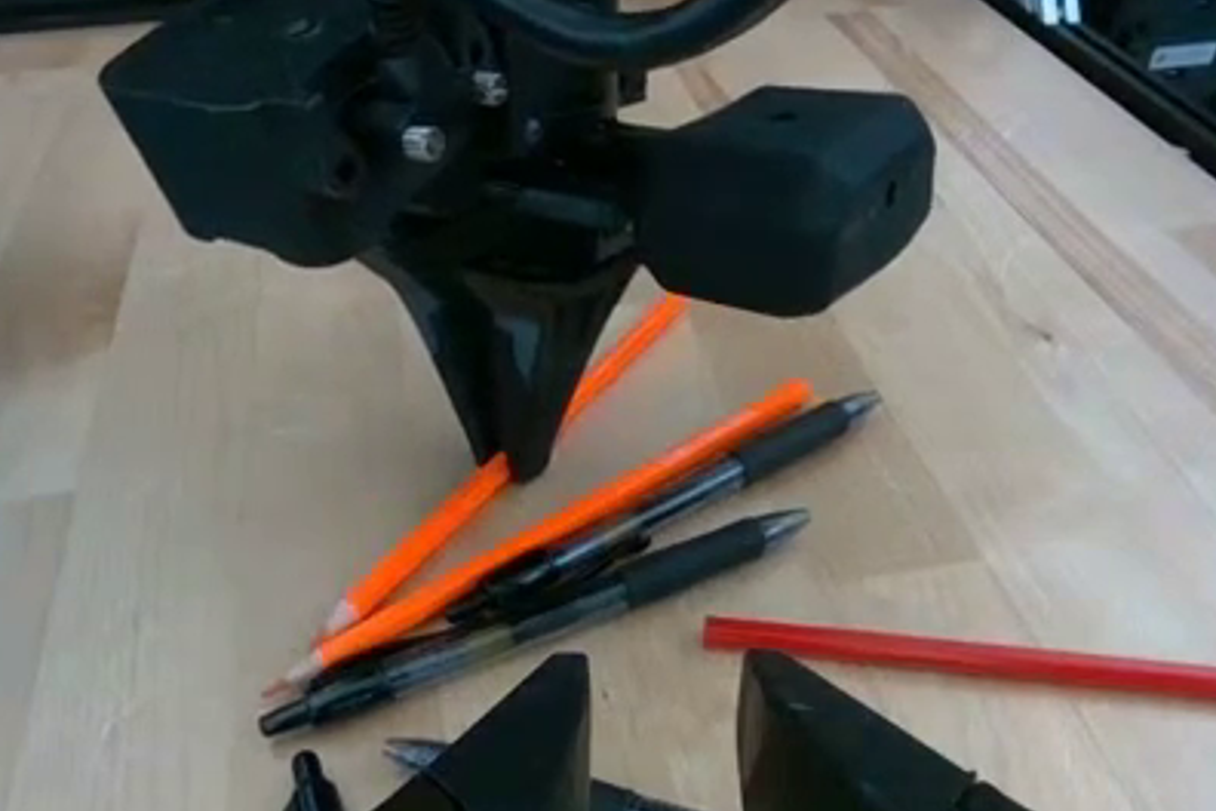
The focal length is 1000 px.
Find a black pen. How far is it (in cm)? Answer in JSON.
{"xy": [695, 560], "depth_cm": 24.5}
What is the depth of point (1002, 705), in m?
0.223
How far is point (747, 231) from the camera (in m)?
0.187
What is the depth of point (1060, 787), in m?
0.209
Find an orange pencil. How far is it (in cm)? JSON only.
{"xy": [775, 407], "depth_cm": 28.7}
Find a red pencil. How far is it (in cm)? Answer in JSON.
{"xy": [1070, 668], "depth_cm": 22.7}
